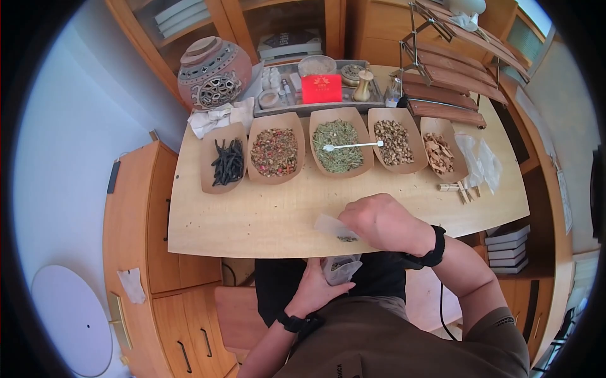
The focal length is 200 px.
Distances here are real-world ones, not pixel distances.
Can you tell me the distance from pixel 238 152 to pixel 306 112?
0.179 meters

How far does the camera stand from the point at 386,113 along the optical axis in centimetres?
41.5

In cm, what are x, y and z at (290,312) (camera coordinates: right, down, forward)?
(-3.8, 23.1, 33.1)

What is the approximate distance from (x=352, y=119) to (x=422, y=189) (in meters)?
0.224

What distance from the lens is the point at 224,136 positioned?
433 millimetres

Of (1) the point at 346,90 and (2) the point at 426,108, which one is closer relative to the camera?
(2) the point at 426,108

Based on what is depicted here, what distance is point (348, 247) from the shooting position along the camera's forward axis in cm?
36.0

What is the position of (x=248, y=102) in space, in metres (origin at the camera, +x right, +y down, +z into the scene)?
(-0.152, -0.228, 0.425)

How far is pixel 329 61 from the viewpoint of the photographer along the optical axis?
43.4cm

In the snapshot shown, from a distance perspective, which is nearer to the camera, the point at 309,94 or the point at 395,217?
the point at 395,217

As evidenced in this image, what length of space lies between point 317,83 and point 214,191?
13.32 inches

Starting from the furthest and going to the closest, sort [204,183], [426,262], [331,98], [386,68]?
[386,68] > [331,98] > [204,183] > [426,262]

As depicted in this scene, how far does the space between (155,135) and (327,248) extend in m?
1.172

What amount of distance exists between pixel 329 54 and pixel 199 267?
110.1 cm

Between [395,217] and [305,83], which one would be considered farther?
[305,83]

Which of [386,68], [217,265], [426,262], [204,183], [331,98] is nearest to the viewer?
[426,262]

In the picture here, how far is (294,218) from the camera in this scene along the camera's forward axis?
38.2 centimetres

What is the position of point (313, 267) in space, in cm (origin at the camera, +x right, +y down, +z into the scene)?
(0.7, 14.9, 37.7)

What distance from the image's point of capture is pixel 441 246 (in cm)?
23.8

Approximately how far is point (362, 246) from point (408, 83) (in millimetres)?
453

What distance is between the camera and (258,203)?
0.395m

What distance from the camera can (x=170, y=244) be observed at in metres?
0.378

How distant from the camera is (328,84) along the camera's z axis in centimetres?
40.5
